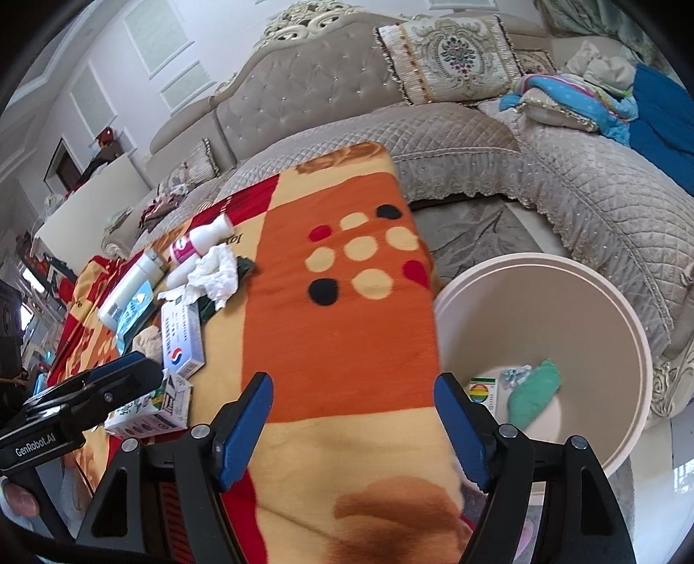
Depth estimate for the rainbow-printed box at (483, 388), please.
About 40.1 cm
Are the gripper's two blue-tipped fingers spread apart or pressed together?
Spread apart
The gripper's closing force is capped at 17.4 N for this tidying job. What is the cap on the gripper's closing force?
17.4 N
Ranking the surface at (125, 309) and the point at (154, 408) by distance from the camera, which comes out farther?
The surface at (125, 309)
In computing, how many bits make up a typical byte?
Eight bits
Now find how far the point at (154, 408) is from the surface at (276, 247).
About 22.2 cm
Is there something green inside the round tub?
Yes, there is
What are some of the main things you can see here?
A colourful blanket-covered surface with small boxes, white bottles and a crumpled tissue, a round tub with a few items in it, and a tufted sofa with cushions.
